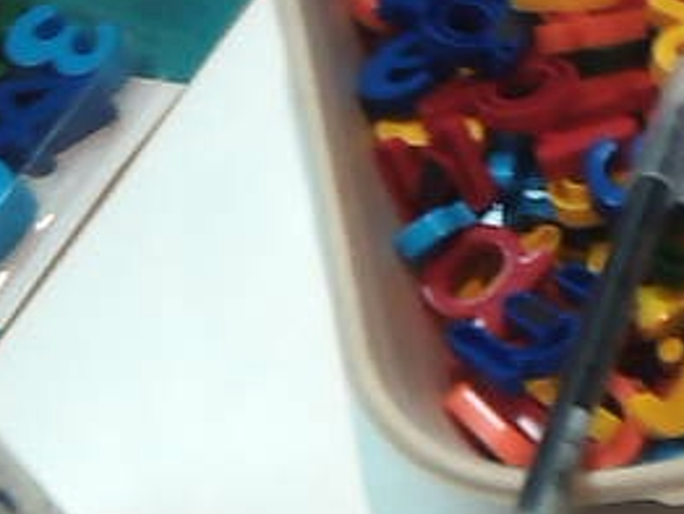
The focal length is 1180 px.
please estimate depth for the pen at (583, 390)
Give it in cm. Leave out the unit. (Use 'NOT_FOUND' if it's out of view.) 18.8
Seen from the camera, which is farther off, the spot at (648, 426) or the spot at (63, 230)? spot at (63, 230)
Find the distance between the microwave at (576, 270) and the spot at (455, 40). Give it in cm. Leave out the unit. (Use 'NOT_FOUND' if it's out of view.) NOT_FOUND
